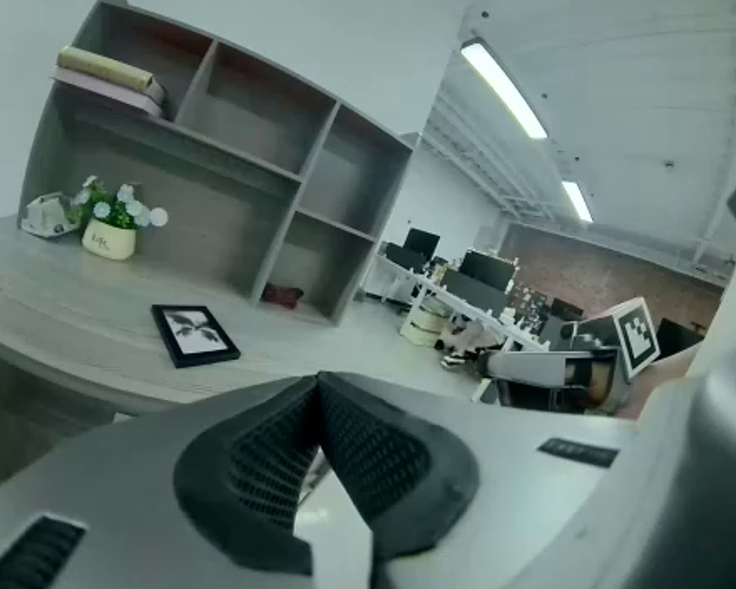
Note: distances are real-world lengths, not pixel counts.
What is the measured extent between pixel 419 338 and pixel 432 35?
296.8 centimetres

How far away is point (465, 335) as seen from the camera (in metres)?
2.978

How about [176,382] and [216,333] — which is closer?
[176,382]

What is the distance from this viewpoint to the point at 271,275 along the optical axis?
728mm

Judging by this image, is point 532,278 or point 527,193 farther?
point 532,278

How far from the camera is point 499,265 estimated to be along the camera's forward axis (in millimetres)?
2551

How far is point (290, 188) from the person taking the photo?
61.9 centimetres

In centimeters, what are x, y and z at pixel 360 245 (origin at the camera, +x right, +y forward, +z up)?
(-2.1, 75.6, 14.9)

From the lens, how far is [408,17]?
561mm

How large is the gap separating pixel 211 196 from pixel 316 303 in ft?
1.561

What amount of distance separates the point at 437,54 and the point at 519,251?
5.154 meters

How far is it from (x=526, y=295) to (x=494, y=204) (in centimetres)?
284.8

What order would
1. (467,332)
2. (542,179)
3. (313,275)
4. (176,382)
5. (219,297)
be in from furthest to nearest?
(542,179)
(467,332)
(313,275)
(219,297)
(176,382)

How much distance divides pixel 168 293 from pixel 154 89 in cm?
44.9

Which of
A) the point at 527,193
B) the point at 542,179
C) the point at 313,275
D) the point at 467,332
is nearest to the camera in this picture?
the point at 313,275

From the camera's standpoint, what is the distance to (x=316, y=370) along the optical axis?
506mm

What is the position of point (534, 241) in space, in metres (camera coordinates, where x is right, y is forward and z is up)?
(3.411, 4.754, 0.934)

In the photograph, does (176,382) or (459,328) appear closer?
(176,382)

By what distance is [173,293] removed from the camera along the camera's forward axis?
45.7 cm

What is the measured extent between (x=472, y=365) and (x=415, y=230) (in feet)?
6.500

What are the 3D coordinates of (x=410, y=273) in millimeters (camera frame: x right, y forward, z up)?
(545, 3236, 258)

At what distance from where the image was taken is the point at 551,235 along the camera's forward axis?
4501 millimetres

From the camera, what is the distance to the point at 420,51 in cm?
63.5
